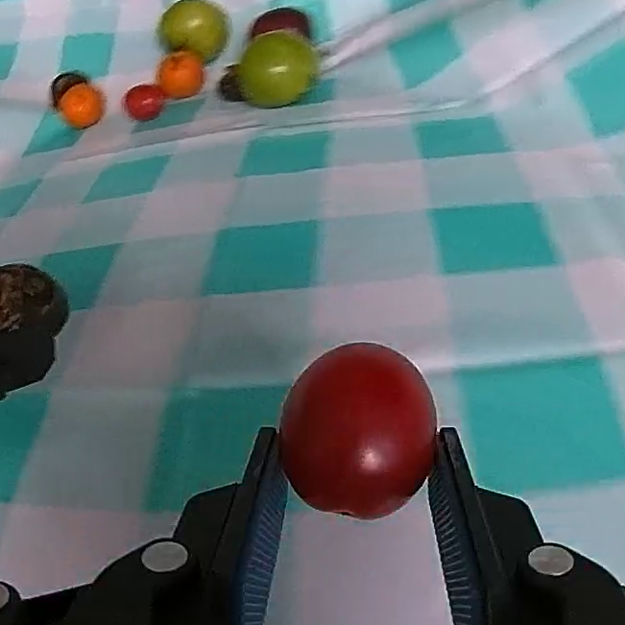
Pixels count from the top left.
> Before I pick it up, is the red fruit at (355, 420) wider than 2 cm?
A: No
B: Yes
B
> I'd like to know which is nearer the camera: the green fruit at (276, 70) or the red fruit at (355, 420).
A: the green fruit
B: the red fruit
B
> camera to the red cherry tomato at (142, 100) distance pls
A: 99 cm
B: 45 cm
B
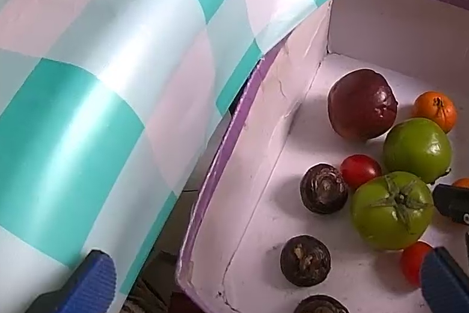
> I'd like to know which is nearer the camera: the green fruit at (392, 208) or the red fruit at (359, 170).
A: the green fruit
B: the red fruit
A
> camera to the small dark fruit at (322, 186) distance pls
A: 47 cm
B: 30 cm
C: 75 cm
B
